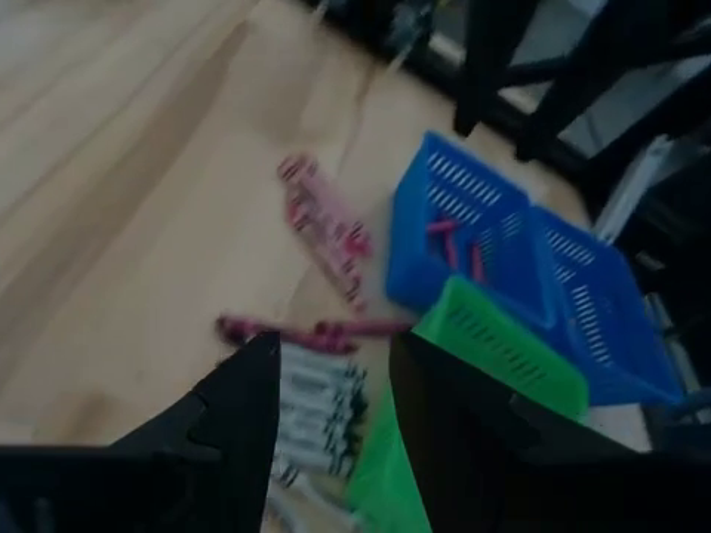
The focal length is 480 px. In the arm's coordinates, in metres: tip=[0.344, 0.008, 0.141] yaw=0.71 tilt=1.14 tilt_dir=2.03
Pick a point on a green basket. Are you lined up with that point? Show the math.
Green basket: pixel (464, 324)
Going straight down, the gripper lands at: (165, 511)
Offset right in the image ≈ 0.162 m
Offset up in the image ≈ 0.119 m
Image right, in the arm's axes = (cos(yaw), sin(yaw)) = (cos(0.71), sin(0.71)) = (0.758, 0.652)
Image up, in the arm's axes = (-sin(yaw), cos(yaw)) = (-0.652, 0.758)
Move = offset right · image right + offset up · image up = 0.162 · (0.758, 0.652) + 0.119 · (-0.652, 0.758) = (0.045, 0.196) m
New position = tip + move = (0.344, 0.008) + (0.045, 0.196) = (0.389, 0.204) m
Distance to move = √(0.045² + 0.196²) = 0.201 m
Lined up (within 0.02 m)? 0.201 ≥ 0.02, so no
